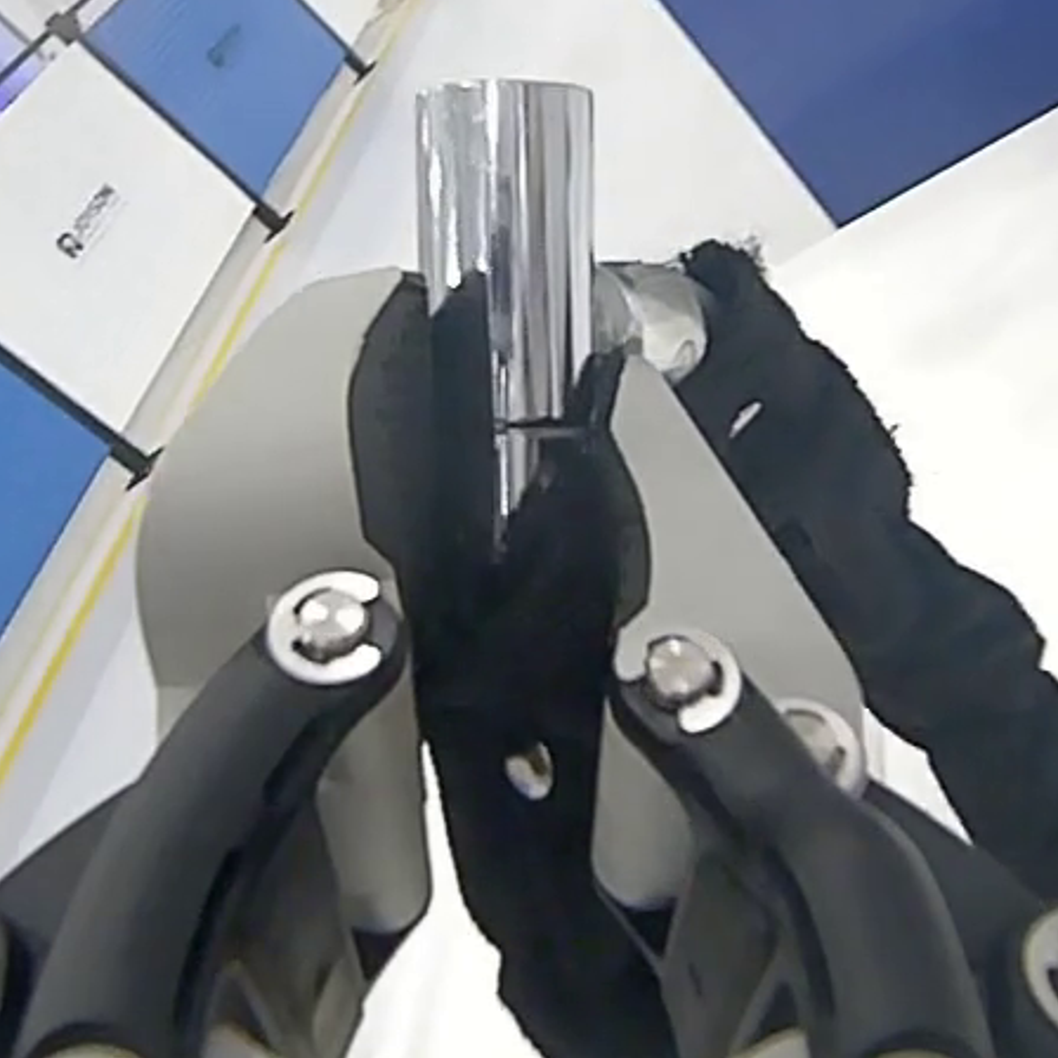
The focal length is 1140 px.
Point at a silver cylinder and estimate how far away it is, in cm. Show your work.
Location: (506, 157)
Endpoints: (505, 81), (505, 520)
Size in the image = 520 - 81 = 439 px
Actual size ~ 4.7 cm
Distance from the camera = focal length * actual size / size in the image = 1140 * 4.7 / 439 = 12.2 cm
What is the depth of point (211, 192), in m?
4.551
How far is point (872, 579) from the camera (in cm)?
15.0
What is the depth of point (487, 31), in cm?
451.7
